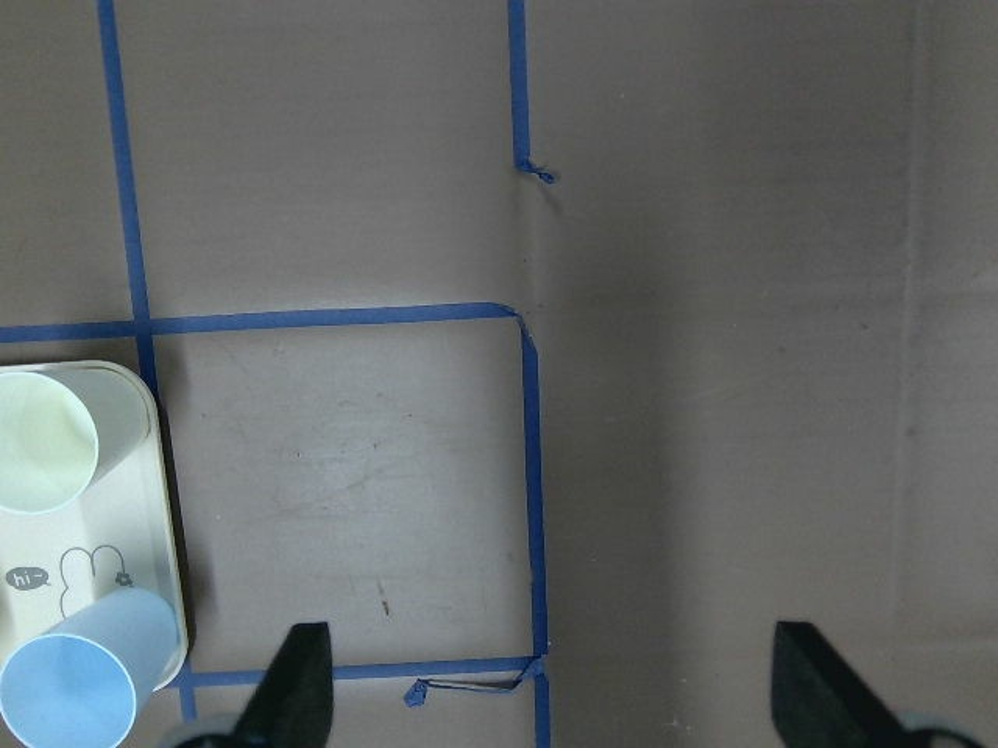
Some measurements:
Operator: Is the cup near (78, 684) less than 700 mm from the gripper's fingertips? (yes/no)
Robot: yes
